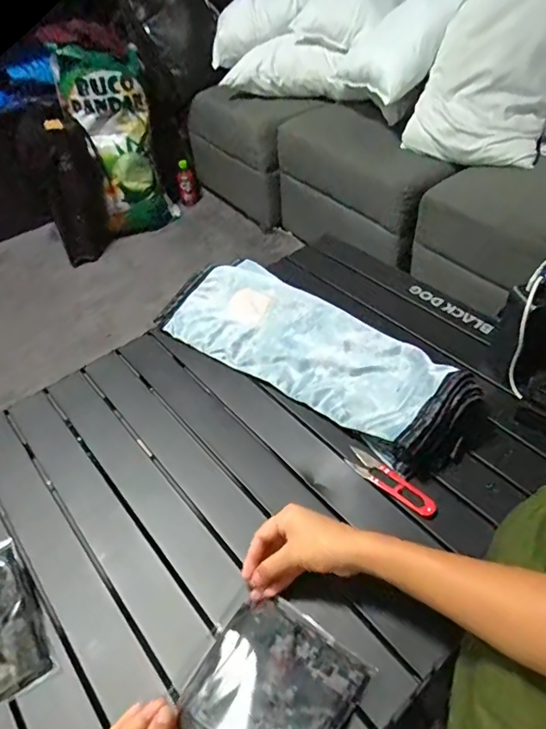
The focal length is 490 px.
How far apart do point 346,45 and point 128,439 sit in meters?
1.359

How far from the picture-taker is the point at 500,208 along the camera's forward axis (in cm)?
102.6

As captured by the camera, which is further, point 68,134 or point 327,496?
point 68,134

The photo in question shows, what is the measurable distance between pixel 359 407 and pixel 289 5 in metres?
1.383

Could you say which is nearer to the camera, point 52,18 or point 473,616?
point 473,616

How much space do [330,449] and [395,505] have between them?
0.341ft

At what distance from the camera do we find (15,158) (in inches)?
66.51

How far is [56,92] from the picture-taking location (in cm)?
156.4

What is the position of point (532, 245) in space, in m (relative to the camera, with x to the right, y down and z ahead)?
(0.539, -0.247, 1.016)

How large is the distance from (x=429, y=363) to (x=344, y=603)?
0.983 feet

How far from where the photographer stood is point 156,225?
1.815 metres

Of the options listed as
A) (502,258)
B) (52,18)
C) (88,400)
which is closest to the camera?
(88,400)

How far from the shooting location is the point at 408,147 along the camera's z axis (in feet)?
4.101

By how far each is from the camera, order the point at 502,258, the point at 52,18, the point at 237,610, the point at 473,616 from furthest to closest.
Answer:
1. the point at 52,18
2. the point at 502,258
3. the point at 237,610
4. the point at 473,616

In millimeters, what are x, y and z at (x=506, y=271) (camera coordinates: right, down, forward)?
(516, -204, 1080)

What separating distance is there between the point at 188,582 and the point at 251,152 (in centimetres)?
137.4

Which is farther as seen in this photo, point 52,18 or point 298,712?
point 52,18

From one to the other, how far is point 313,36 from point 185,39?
0.447 meters

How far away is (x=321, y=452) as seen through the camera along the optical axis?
0.614 m

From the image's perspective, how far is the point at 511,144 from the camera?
1133 mm

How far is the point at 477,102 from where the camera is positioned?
1.100 meters

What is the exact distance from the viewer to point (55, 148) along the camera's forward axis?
1591 millimetres

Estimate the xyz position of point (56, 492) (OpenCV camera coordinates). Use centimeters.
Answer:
(-26.5, 15.6, 59.9)
